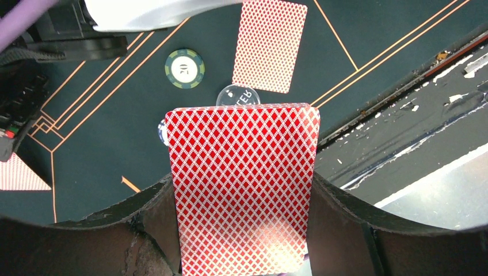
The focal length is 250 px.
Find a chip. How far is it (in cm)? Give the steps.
Pixel: (185, 66)
Edge pixels: (165, 69), (204, 69)
Size in pixels = 204 - 165 = 39 px
Actual size ≈ 4.0 cm
Depth = focal length · actual size / size in pixels = 250 · 4.0 / 39 = 25.6 cm
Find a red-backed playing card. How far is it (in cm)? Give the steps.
Pixel: (271, 17)
Edge pixels: (237, 39), (297, 49)
Size in pixels = √((297 - 237)² + (49 - 39)²) = 61 px
Actual size ≈ 6.3 cm
Depth = focal length · actual size / size in pixels = 250 · 6.3 / 61 = 25.8 cm
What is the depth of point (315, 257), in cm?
11.2
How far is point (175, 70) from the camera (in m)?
0.257
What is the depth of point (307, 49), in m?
0.256
